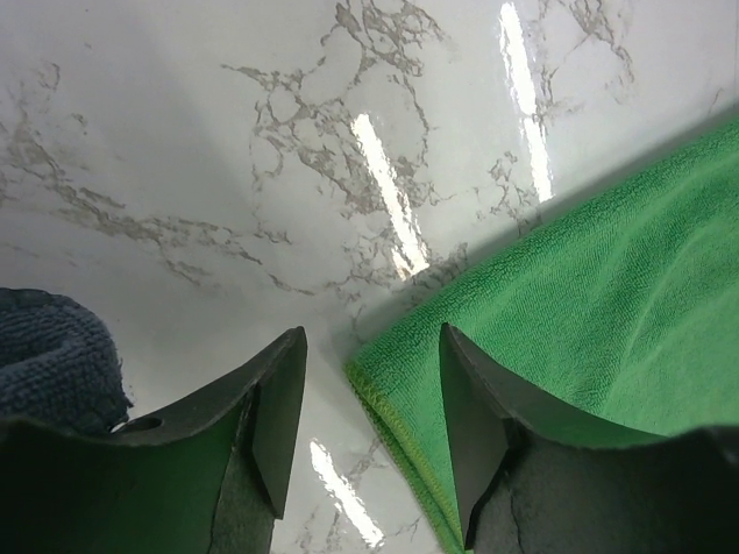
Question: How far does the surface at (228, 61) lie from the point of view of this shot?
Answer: About 12.8 centimeters

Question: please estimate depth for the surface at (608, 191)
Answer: About 18.4 centimeters

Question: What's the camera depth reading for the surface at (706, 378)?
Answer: About 25.5 centimeters

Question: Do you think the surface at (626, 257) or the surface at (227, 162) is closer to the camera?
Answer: The surface at (227, 162)

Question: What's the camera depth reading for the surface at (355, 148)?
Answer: About 14.9 centimeters

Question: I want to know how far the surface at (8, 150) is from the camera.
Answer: About 11.9 centimeters

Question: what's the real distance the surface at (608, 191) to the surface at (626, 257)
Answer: About 3.4 centimeters

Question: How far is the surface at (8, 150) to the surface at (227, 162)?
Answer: About 5.4 centimeters

